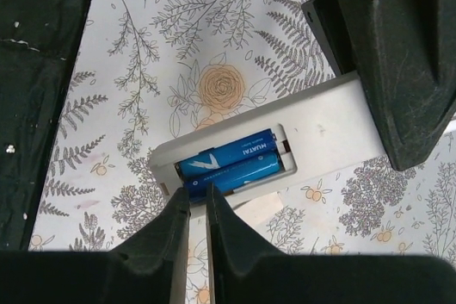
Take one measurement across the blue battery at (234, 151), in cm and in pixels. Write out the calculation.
True size ≈ 4.3 cm
Opposite edges: (180, 170), (273, 138)
Apparent size = sqrt((273 - 180)^2 + (170 - 138)^2) = 98 px
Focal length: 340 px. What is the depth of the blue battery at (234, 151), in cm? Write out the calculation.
Depth = focal length * true size / apparent size = 340 * 4.3 / 98 = 14.9 cm
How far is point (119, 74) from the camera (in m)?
0.258
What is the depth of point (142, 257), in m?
0.074
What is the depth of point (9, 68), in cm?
24.1
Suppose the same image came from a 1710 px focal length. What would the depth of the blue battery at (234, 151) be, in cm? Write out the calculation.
Depth = focal length * true size / apparent size = 1710 * 4.3 / 98 = 75.0 cm
